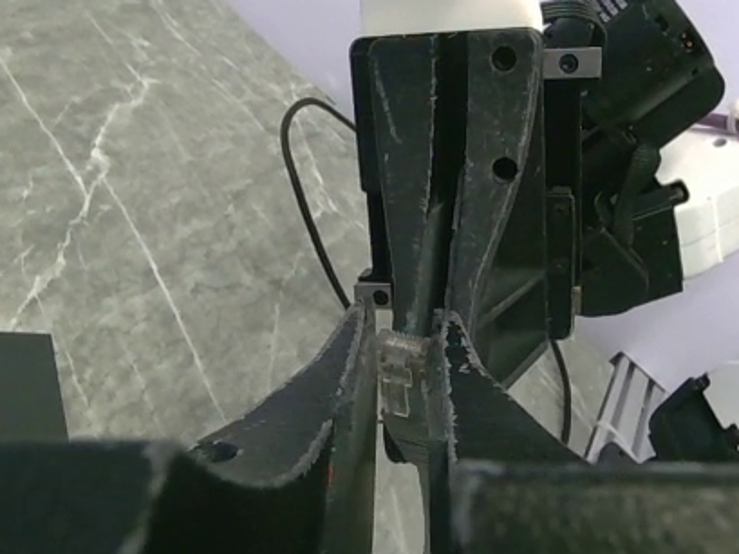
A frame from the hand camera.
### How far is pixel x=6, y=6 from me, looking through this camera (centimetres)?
59.7 centimetres

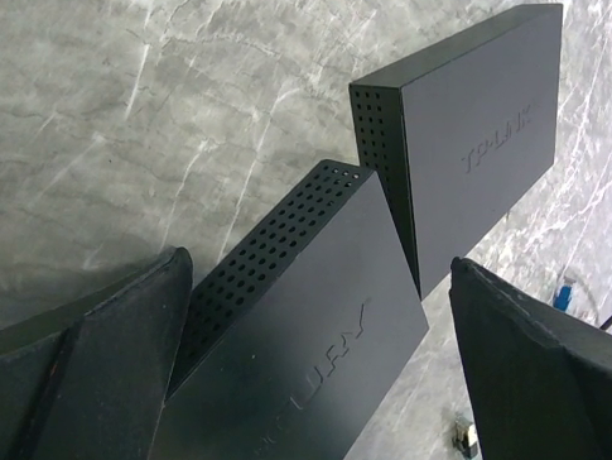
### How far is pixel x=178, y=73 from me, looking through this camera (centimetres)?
14.0 centimetres

